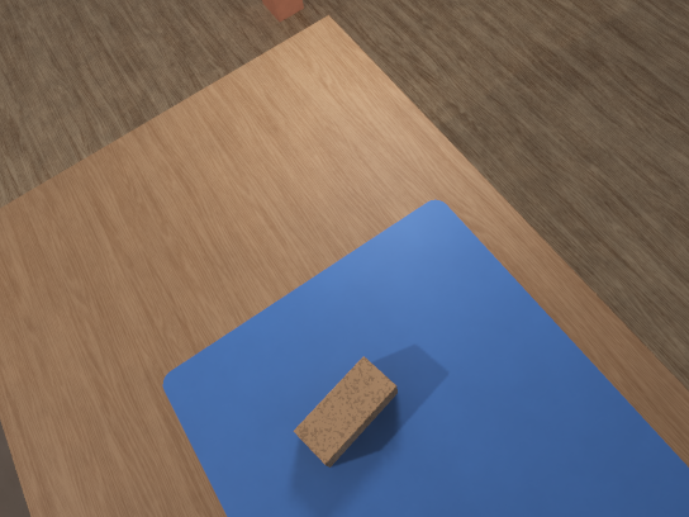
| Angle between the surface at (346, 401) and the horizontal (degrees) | 0 |
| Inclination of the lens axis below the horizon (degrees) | 65 |
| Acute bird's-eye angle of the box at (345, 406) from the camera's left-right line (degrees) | 47 |
